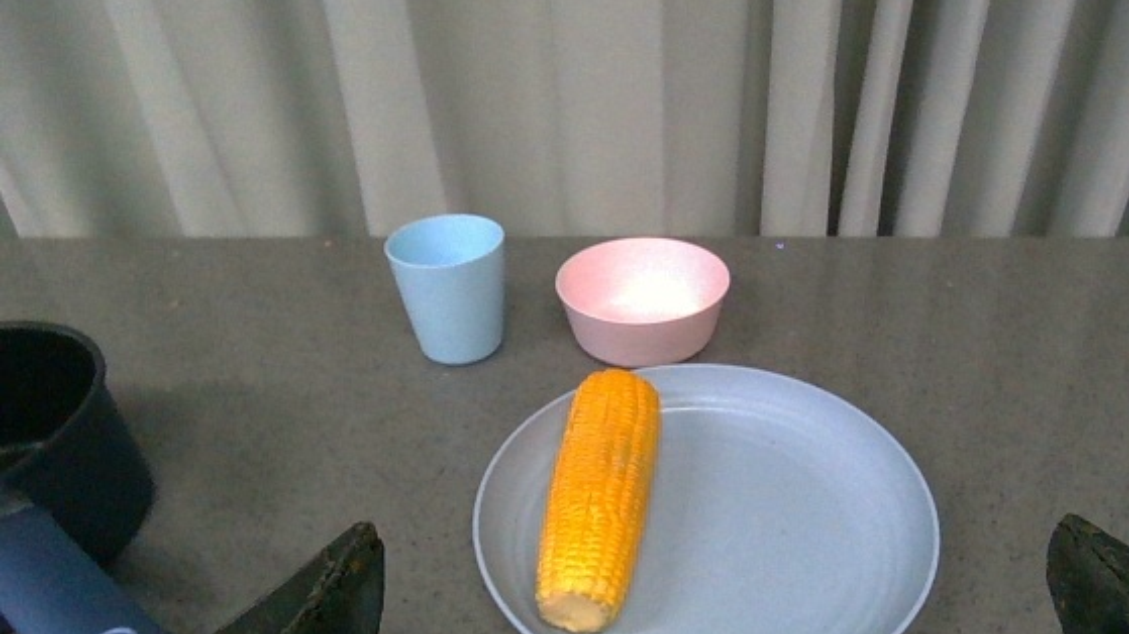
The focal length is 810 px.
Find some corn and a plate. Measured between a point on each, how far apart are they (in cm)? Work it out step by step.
Corn: at (598, 493), depth ≈ 37.8 cm
Plate: at (788, 558), depth ≈ 39.7 cm
Offset across the image ≈ 9.9 cm
Depth offset = 39.7 − 37.8 = 1.9 cm
Total distance = √(offset across the image² + depth offset²) = √(9.9² + 1.9²) = 10.1 cm
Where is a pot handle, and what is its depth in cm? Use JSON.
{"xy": [83, 628], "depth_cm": 26.6}
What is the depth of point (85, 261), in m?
0.699
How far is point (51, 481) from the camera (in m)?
0.367
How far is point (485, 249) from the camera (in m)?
0.552
